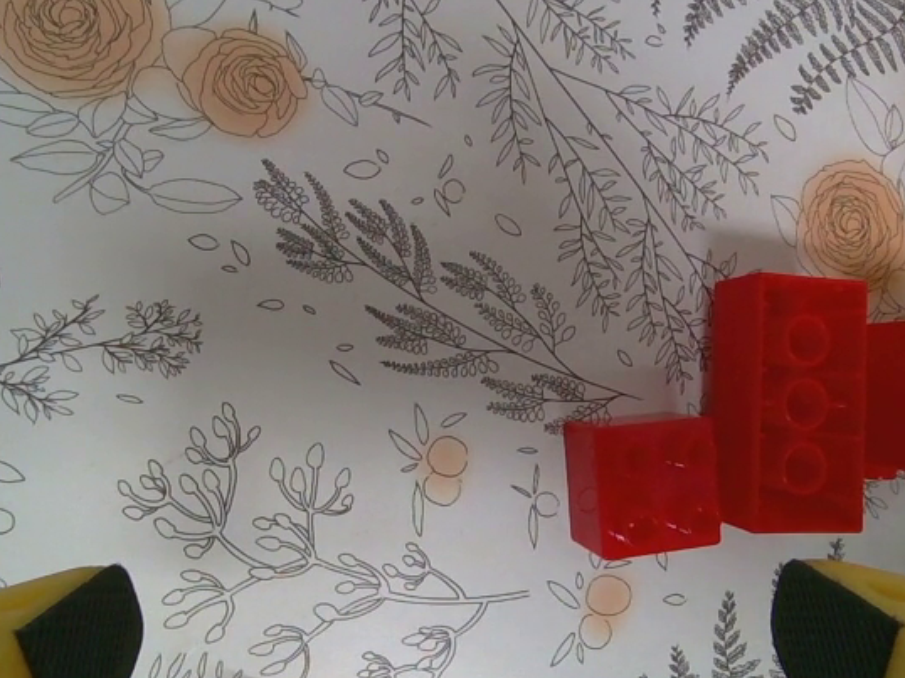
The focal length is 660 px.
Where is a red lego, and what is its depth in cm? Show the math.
Position in the image: (789, 332)
Endpoints: (784, 531), (790, 277)
Size in pixels = sqrt((790 - 784)**2 + (531 - 277)**2) = 254 px
True size ~ 6.3 cm
Distance = focal length * true size / size in pixels = 660 * 6.3 / 254 = 16.4 cm
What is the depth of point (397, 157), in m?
0.166
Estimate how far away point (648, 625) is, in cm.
17.6
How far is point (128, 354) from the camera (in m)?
0.151
